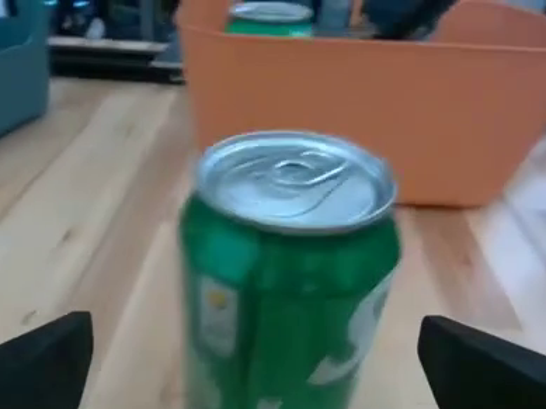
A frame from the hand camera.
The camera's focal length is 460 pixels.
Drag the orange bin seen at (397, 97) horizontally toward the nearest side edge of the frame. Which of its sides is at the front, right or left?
Right
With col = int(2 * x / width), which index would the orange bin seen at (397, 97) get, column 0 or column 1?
Column 1
